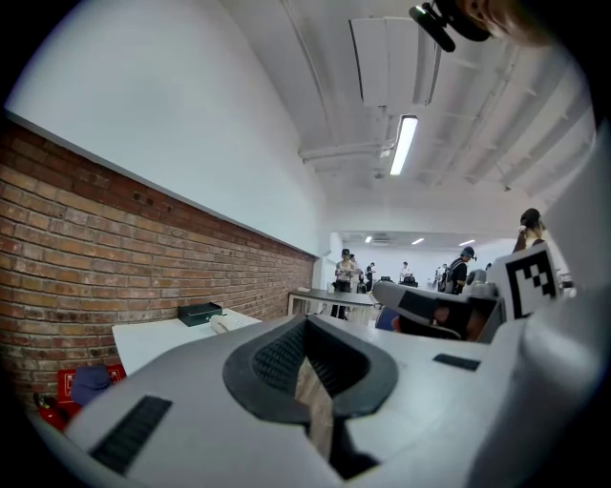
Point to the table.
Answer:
[154, 342]

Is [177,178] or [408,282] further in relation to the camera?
[408,282]

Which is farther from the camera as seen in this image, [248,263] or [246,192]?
[248,263]

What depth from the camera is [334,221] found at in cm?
351.0

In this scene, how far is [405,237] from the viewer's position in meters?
4.942

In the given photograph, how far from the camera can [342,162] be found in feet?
8.264

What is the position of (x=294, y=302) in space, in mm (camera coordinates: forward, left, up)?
(2235, 184, -953)

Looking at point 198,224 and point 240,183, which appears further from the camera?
point 240,183

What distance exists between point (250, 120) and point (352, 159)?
6.707ft

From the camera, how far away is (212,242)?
926 millimetres

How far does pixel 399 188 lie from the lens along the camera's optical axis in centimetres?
315.2

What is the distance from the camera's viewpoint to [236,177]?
93.1 cm

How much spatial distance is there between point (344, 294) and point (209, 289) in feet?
6.917

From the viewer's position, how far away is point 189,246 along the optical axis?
759 millimetres

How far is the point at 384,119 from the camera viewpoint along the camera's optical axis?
5.142 ft

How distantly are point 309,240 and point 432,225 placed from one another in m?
3.008

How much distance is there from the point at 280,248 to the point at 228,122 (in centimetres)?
145.1

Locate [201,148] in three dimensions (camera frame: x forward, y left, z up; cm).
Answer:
(63.8, 60.5, 56.1)
